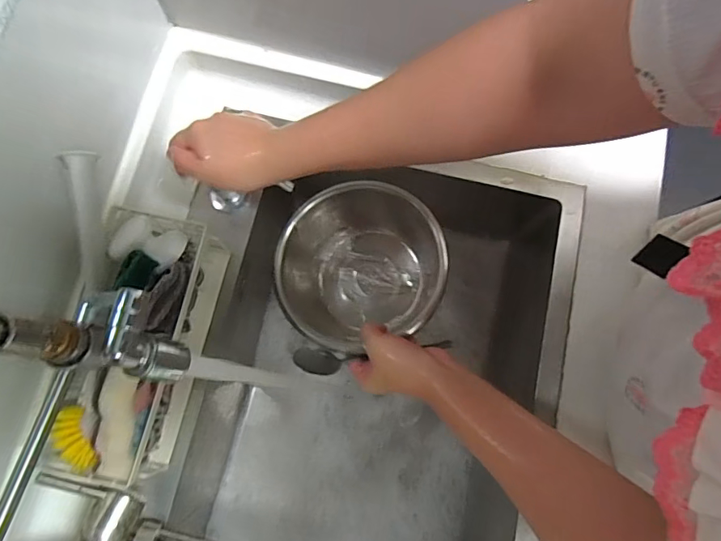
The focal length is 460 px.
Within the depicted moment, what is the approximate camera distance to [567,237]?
543mm

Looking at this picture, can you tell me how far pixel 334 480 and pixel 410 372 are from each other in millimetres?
283

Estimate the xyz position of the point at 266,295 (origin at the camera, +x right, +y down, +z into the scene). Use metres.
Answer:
(-0.137, 0.036, 0.676)

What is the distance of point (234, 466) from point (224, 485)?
0.098 feet

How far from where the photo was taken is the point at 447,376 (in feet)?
1.398

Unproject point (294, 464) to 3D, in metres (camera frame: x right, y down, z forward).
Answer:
(-0.093, 0.274, 0.655)

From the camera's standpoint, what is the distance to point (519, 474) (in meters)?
0.366

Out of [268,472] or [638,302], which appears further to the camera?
[268,472]

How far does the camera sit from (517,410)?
1.322 feet

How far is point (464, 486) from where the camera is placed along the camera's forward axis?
65.9cm

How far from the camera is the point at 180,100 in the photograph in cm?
55.0

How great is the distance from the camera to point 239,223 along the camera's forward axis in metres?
0.544

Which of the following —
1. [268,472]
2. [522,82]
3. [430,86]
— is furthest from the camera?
[268,472]

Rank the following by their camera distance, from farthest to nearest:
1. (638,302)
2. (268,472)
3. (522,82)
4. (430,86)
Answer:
1. (268,472)
2. (638,302)
3. (430,86)
4. (522,82)

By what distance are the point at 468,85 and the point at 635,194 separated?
13.61 inches

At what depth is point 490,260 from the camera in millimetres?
707

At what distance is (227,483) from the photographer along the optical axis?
645 mm

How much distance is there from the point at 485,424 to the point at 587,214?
29.4 centimetres

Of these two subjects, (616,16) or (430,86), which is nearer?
(616,16)

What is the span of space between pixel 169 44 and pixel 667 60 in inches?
19.83

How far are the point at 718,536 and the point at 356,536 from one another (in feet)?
1.656

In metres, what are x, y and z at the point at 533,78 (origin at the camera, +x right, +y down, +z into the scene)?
(0.102, -0.113, 0.273)

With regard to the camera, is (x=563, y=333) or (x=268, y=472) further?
(x=268, y=472)
